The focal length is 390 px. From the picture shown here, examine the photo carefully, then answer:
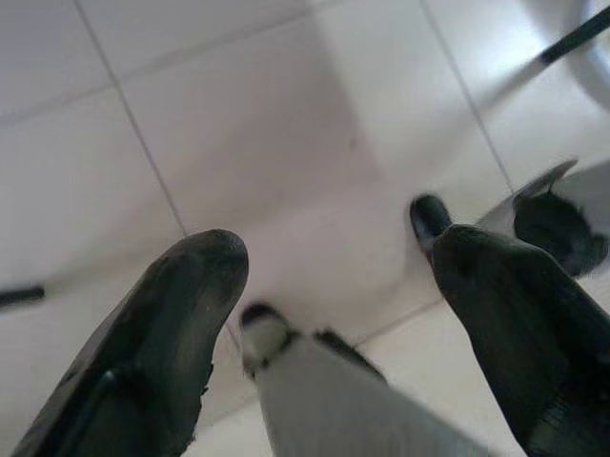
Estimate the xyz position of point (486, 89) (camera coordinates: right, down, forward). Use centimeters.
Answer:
(34.3, -26.9, 73.6)

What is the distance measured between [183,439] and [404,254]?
636mm

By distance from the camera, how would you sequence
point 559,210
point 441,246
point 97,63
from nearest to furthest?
point 441,246, point 559,210, point 97,63

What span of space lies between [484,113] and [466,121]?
0.135 ft

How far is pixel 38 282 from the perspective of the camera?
59.4 cm

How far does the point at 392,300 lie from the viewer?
66.7 centimetres

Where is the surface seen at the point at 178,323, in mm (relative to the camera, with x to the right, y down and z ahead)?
(-22, 16, 64)

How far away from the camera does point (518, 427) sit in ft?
0.23

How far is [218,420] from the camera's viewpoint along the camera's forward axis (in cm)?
60.3

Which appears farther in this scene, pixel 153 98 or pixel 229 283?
pixel 153 98

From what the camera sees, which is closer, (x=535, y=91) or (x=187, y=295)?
(x=187, y=295)

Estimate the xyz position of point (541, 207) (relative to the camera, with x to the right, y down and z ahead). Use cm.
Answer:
(20.7, -1.9, 33.8)

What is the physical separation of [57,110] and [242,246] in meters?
0.68

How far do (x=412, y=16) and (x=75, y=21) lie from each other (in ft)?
1.97

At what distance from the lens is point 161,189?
634mm

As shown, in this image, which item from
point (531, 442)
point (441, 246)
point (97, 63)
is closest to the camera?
point (531, 442)

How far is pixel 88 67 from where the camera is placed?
0.62m

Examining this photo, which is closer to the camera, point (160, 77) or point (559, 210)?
point (559, 210)

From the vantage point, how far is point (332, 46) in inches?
27.81

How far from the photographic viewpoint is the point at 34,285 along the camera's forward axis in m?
0.59

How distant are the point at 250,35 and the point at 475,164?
1.545ft

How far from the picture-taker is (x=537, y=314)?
0.07m

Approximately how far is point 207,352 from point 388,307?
2.017 feet
